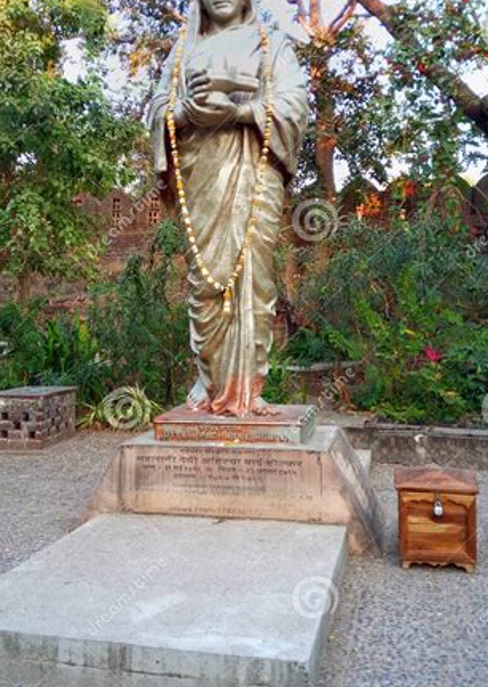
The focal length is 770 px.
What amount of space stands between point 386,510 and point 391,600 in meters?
1.60

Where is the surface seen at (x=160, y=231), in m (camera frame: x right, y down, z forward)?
(-0.99, -1.33, 9.12)

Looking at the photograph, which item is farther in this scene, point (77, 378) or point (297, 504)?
point (77, 378)

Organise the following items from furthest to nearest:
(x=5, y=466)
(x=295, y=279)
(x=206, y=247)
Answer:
(x=295, y=279)
(x=5, y=466)
(x=206, y=247)

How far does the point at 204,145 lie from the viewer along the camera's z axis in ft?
14.3

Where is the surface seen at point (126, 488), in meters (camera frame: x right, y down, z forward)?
(-0.64, 0.79, 4.20)

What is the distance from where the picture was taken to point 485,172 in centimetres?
1130

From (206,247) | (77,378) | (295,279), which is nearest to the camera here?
(206,247)

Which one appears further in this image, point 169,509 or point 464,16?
point 464,16

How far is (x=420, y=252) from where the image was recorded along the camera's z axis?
9.06m

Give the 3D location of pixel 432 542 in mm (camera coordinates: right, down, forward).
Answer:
(923, 974, 3829)

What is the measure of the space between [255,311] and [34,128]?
563cm

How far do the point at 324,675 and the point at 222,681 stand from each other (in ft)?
1.45

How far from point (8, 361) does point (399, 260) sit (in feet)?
15.9

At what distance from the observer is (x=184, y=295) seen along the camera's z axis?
31.0 ft

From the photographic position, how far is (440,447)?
22.3 feet

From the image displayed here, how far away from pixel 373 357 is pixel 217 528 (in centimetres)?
481

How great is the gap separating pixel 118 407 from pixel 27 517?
3.64 meters

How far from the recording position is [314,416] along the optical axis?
15.1ft

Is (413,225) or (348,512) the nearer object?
(348,512)

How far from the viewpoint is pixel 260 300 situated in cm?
436

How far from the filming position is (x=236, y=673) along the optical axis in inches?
96.7

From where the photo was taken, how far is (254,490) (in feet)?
13.2
